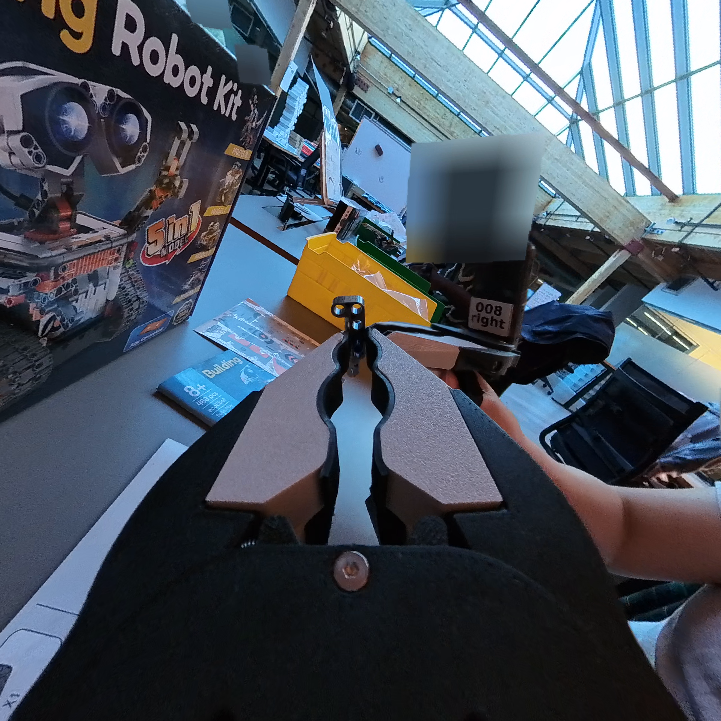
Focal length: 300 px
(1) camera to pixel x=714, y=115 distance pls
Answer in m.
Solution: Pixel x=714, y=115 lies at roughly 4.37 m from the camera.
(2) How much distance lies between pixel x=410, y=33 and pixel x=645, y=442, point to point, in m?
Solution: From pixel x=410, y=33 to pixel x=645, y=442 it is 6.29 m.
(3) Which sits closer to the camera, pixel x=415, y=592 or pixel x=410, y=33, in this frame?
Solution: Weighing pixel x=415, y=592 against pixel x=410, y=33 for camera distance, the nearer is pixel x=415, y=592.
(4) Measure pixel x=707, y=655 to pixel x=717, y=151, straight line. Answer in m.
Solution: The estimated distance from pixel x=717, y=151 to pixel x=707, y=655 is 7.54 m.
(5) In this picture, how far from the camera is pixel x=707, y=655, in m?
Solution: The picture puts pixel x=707, y=655 at a depth of 0.28 m.
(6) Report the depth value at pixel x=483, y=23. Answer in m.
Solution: As far as I can tell, pixel x=483, y=23 is 4.66 m from the camera.
